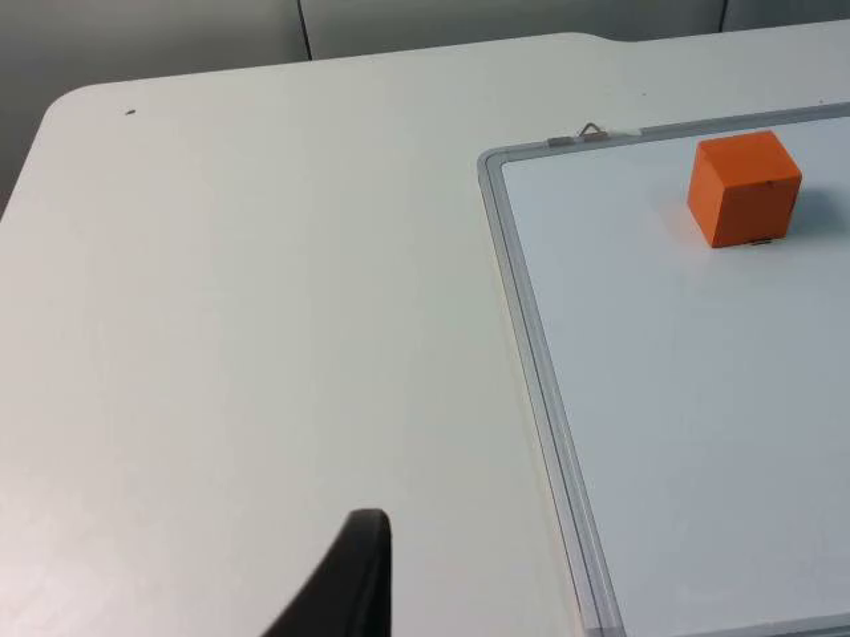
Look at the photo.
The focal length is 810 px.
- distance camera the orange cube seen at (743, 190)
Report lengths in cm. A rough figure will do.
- Close to 50 cm.
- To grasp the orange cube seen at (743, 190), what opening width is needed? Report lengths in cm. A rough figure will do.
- Around 7 cm, I'd say.
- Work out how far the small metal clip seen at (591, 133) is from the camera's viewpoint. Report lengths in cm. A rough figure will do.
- Roughly 64 cm.
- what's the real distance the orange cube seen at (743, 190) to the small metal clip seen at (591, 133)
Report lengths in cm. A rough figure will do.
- Looks like 17 cm.
